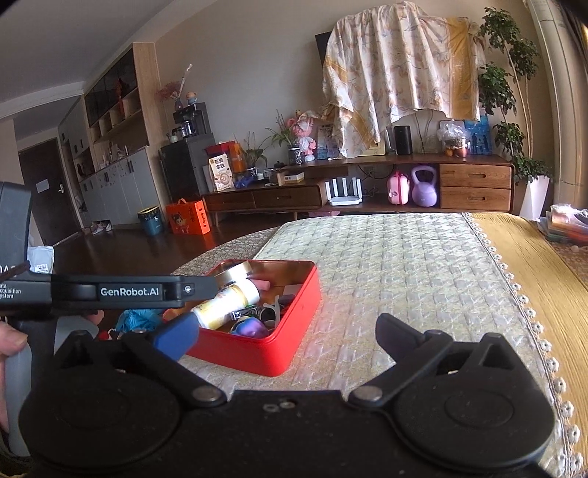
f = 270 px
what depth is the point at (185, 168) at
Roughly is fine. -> 2.4 m
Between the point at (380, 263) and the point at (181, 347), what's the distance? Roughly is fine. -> 0.5 m
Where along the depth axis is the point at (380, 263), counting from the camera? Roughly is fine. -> 0.5 m
